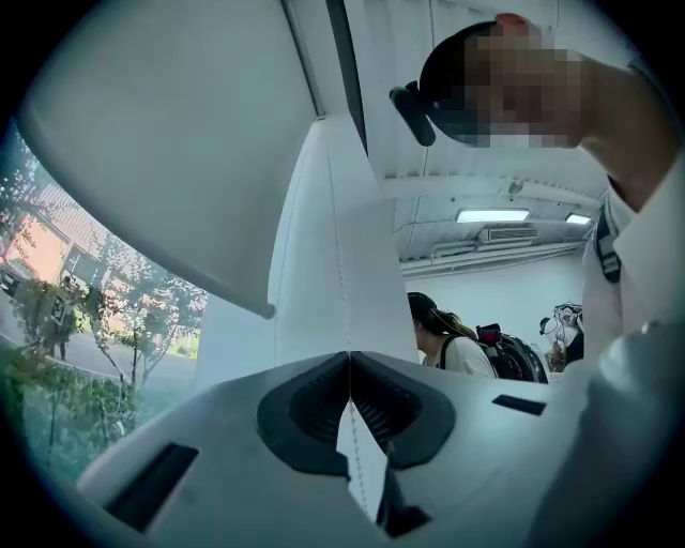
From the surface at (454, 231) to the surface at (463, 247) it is 0.4 m.
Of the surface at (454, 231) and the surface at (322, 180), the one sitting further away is the surface at (454, 231).
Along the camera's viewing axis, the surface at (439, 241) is 2.3 m out.
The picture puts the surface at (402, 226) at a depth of 2.0 m.
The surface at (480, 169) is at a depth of 1.2 m.
